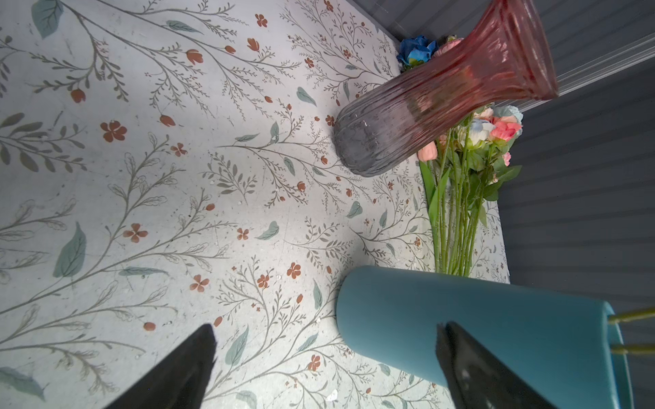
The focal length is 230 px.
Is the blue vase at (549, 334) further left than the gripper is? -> No.
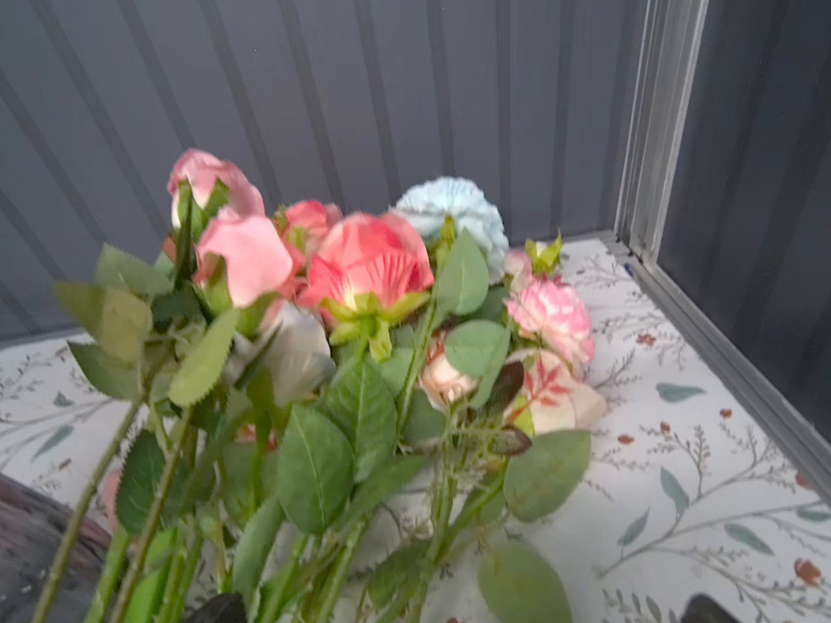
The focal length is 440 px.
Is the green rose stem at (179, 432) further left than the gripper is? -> Yes.
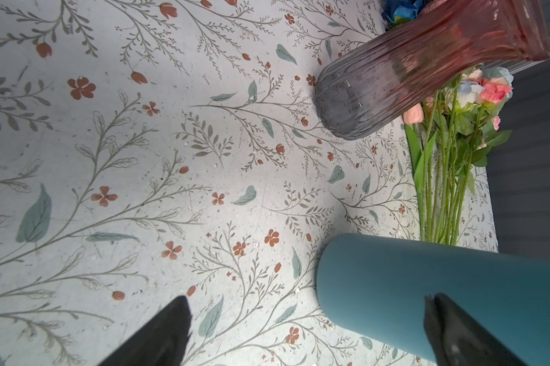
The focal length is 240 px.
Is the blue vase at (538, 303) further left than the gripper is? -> No.
